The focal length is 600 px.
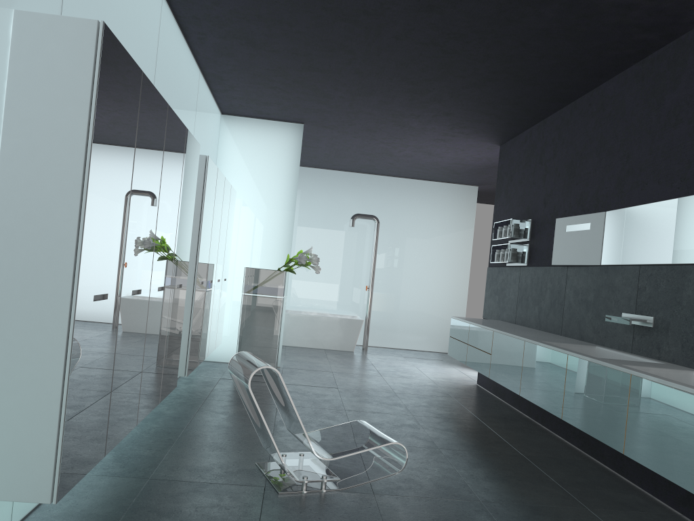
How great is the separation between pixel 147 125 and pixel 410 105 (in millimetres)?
4793

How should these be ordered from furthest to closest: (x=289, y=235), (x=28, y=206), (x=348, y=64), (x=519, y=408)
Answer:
(x=289, y=235), (x=519, y=408), (x=348, y=64), (x=28, y=206)

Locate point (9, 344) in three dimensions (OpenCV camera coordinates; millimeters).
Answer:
(-1527, 322, 2716)

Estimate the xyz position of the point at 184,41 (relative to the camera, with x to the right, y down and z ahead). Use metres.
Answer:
(-1.67, -2.38, 6.17)

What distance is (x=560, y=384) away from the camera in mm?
4967

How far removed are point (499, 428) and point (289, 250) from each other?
420cm

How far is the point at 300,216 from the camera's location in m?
13.1

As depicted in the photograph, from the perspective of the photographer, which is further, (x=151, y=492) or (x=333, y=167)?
(x=333, y=167)

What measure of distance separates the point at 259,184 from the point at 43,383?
22.2 ft

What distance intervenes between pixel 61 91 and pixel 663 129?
15.4ft

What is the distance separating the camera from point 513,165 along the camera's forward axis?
28.9ft

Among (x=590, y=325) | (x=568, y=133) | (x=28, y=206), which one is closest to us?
(x=28, y=206)

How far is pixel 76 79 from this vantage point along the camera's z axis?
2733mm

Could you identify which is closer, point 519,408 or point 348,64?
point 348,64

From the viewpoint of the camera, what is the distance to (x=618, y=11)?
4.70 m

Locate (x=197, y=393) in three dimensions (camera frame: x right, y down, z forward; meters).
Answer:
(-1.72, 1.38, 6.90)

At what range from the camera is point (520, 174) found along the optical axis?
8.48 metres

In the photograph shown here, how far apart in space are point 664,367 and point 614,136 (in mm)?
2626

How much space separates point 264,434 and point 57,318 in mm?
1916

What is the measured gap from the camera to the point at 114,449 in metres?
4.68

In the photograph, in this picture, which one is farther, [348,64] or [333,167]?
[333,167]

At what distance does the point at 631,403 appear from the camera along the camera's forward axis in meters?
3.93

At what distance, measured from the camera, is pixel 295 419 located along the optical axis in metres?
4.19
